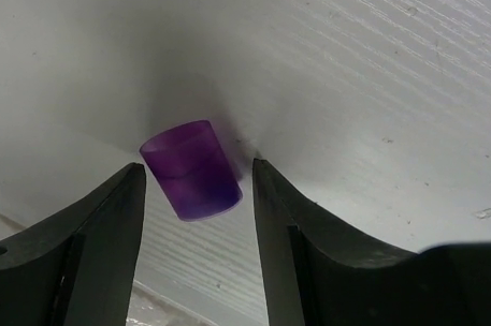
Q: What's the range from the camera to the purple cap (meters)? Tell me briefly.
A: Around 0.143m.
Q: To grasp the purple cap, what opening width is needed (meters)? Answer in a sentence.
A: It's about 0.025m across.
